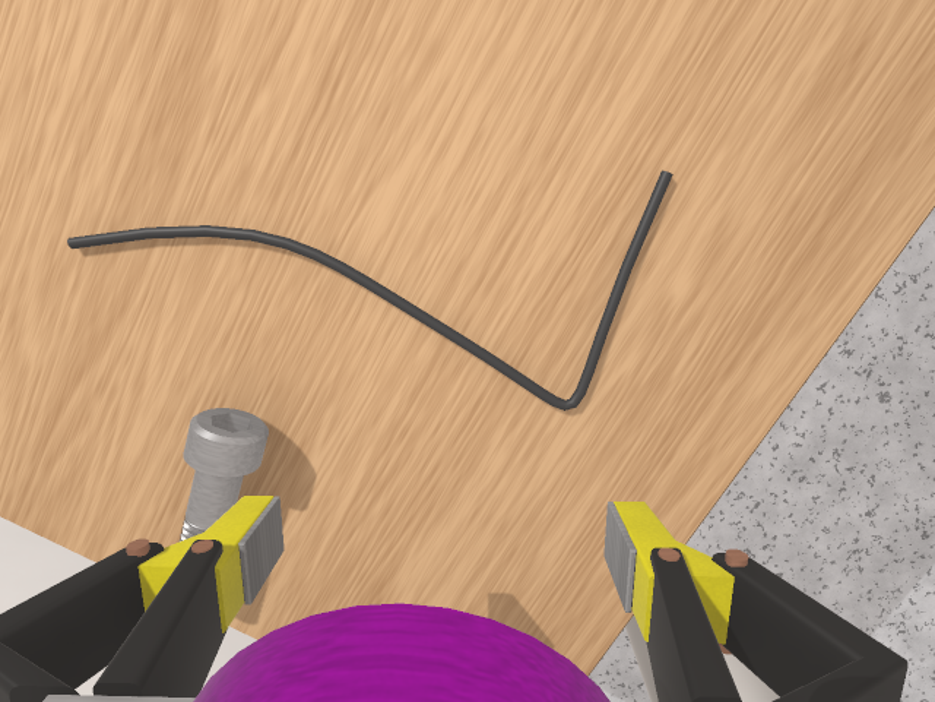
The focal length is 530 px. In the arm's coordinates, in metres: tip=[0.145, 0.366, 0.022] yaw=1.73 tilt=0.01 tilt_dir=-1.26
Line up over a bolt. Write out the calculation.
Bolt: at (219, 462)
Where the gripper would land: (458, 418)
Error right in the picture ~ -0.094 m
Error up in the picture ~ -0.009 m
Picture right, in the arm's axes = (cos(yaw), sin(yaw)) = (cos(1.73), sin(1.73)) = (-0.159, 0.987)
Picture up, in the arm's axes = (-sin(yaw), cos(yaw)) = (-0.987, -0.159)
Move = error right * picture right + error up * picture up = -0.094 * (-0.159, 0.987) + (-0.009) * (-0.987, -0.159) = (0.024, -0.091) m
Target = tip + move = (0.145, 0.366) + (0.024, -0.091) = (0.169, 0.275) m
Distance to move = sqrt(0.024**2 + (-0.091)**2) = 0.094 m
Lined up already (within 0.02 m)? 0.094 >= 0.02, so no
